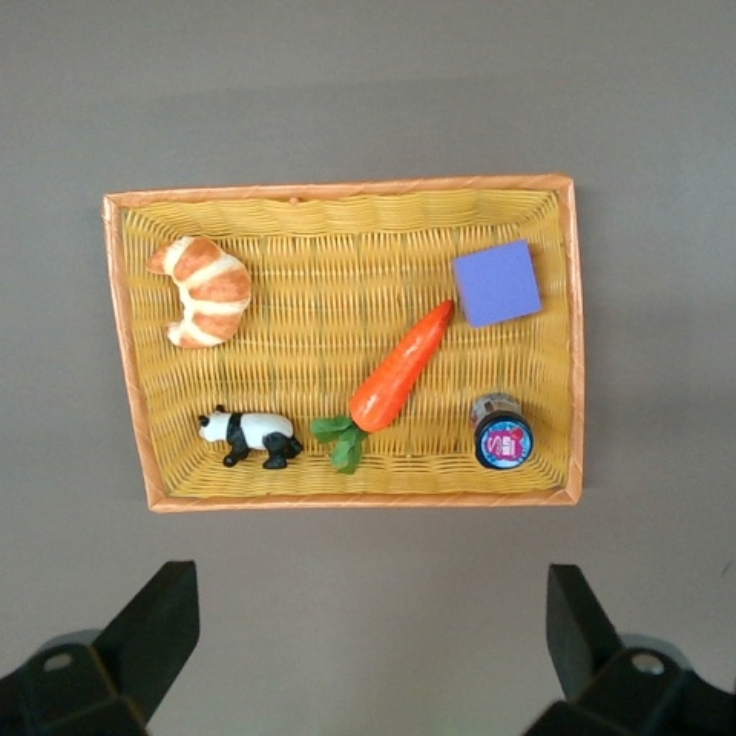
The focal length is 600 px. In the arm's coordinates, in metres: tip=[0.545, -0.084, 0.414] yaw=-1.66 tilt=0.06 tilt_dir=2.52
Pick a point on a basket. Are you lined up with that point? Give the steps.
Basket: pixel (348, 261)
Going straight down, the gripper lands at: (412, 382)
Offset right in the picture ≈ -0.059 m
Offset up in the picture ≈ 0.111 m
Picture right, in the arm's axes = (cos(yaw), sin(yaw)) = (cos(-1.66), sin(-1.66)) = (-0.089, -0.996)
Picture up, in the arm's axes = (-sin(yaw), cos(yaw)) = (0.996, -0.089)
Move = offset right · picture right + offset up · picture up = -0.059 · (-0.089, -0.996) + 0.111 · (0.996, -0.089) = (0.116, 0.049) m
New position = tip + move = (0.545, -0.084) + (0.116, 0.049) = (0.661, -0.035) m
Length of the move = √(0.116² + 0.049²) = 0.126 m
Lined up (within 0.02 m)? 0.126 ≥ 0.02, so no
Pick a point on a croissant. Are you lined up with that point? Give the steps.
Croissant: pixel (212, 279)
Going straight down, the gripper lands at: (412, 382)
Offset right in the picture ≈ -0.171 m
Offset up in the picture ≈ 0.096 m
Picture right, in the arm's axes = (cos(yaw), sin(yaw)) = (cos(-1.66), sin(-1.66)) = (-0.089, -0.996)
Picture up, in the arm's axes = (-sin(yaw), cos(yaw)) = (0.996, -0.089)
Move = offset right · picture right + offset up · picture up = -0.171 · (-0.089, -0.996) + 0.096 · (0.996, -0.089) = (0.111, 0.162) m
New position = tip + move = (0.545, -0.084) + (0.111, 0.162) = (0.656, 0.078) m
Length of the move = √(0.111² + 0.162²) = 0.196 m
Lined up (within 0.02 m)? 0.196 ≥ 0.02, so no
